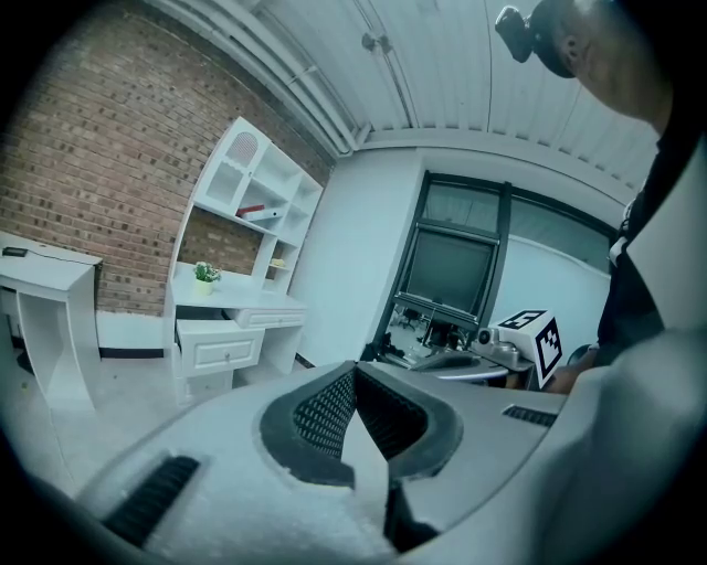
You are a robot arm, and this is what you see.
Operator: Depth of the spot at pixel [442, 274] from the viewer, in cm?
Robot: 160.5cm
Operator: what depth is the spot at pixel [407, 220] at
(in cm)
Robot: 153.2cm
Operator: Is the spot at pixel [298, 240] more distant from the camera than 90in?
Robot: no
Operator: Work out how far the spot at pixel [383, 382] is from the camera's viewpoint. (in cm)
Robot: 7.3cm
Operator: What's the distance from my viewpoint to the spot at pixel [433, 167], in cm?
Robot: 161.7cm
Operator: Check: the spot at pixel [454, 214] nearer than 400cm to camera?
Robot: yes
